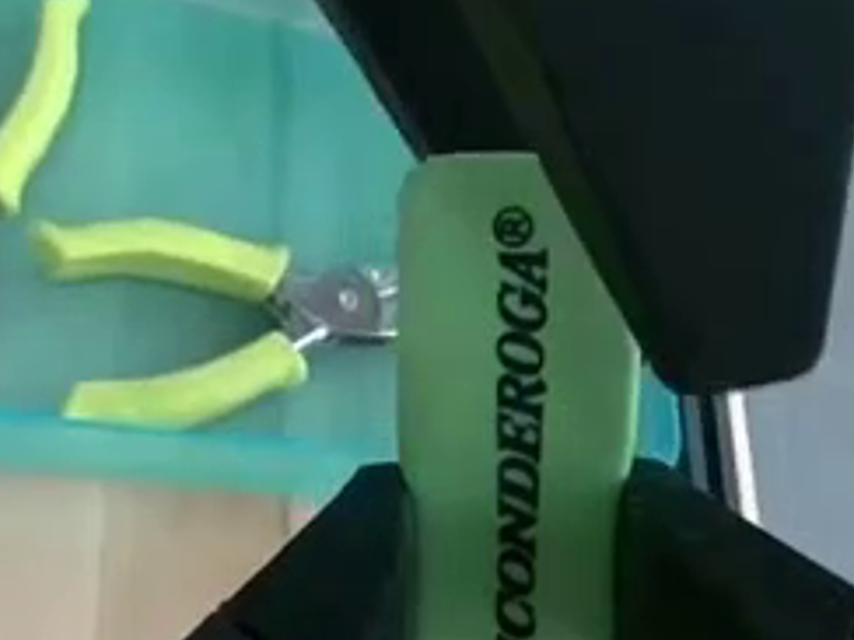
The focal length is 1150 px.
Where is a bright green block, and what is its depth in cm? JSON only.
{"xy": [512, 410], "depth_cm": 10.0}
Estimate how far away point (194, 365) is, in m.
0.339
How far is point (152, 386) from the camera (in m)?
0.313
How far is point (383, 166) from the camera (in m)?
0.393
